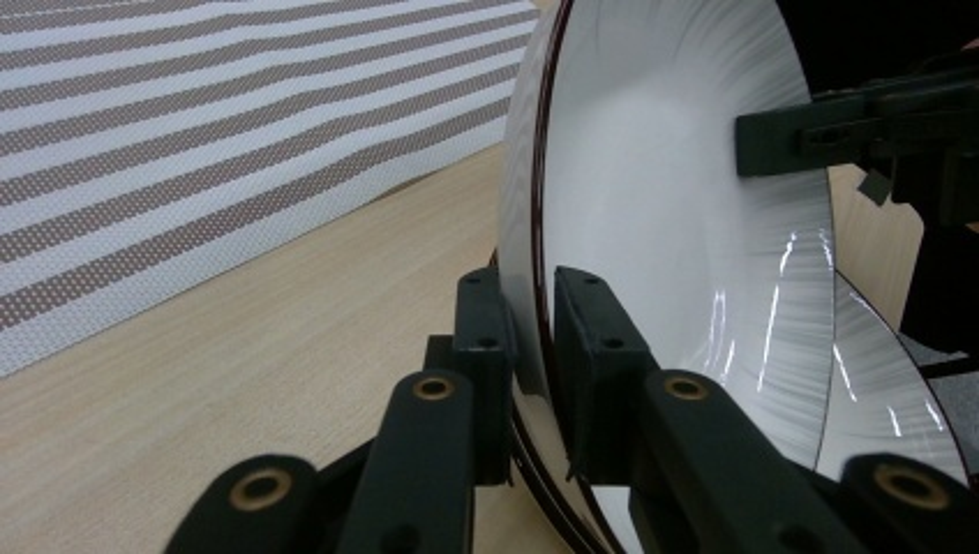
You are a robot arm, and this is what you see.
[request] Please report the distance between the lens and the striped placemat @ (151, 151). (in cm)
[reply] 19.7
